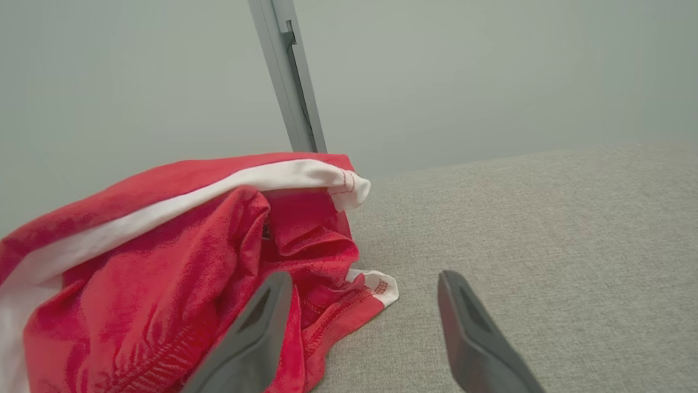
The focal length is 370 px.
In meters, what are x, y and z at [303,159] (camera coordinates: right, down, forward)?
(-0.024, -0.019, 0.195)

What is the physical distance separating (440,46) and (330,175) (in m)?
0.513

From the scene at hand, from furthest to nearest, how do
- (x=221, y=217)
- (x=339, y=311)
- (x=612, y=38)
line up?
(x=612, y=38) > (x=339, y=311) > (x=221, y=217)

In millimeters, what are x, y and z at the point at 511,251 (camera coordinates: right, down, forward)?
(109, 37, 240)

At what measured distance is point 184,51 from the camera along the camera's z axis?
25.71 inches

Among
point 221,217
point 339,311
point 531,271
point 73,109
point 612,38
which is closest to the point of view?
point 221,217

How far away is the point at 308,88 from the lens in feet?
2.202

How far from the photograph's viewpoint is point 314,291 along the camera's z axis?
19.4 cm

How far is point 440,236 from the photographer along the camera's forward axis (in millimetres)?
267

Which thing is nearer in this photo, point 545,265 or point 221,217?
point 221,217

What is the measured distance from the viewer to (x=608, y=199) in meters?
0.281

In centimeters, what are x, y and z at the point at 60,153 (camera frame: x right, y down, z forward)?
(-58.0, -8.5, 74.8)

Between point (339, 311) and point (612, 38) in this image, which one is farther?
point (612, 38)

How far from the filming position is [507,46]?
617mm

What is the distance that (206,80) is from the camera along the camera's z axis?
0.672m

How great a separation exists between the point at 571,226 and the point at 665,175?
124mm

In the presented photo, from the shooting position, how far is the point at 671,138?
1.209ft

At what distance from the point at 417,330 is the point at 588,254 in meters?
0.126

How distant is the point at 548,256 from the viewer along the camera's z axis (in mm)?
229

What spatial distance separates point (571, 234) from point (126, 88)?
738 mm

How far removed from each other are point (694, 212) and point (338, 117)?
53.7cm

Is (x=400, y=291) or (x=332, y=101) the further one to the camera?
(x=332, y=101)

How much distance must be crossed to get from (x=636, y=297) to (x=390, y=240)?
154mm
